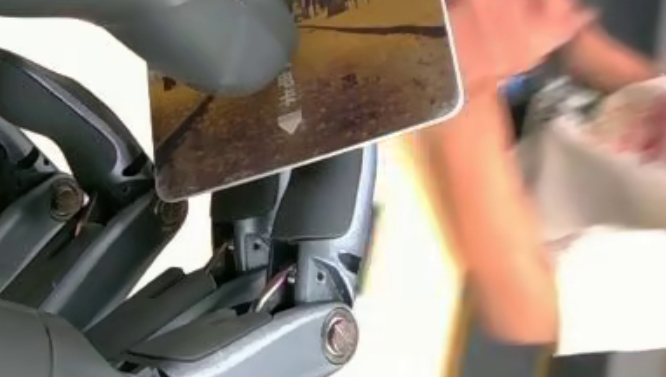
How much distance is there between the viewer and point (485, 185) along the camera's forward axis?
1.964ft

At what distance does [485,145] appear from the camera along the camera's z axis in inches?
22.81

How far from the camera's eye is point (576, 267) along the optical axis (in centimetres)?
68.3

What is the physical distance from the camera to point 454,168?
59.3 cm
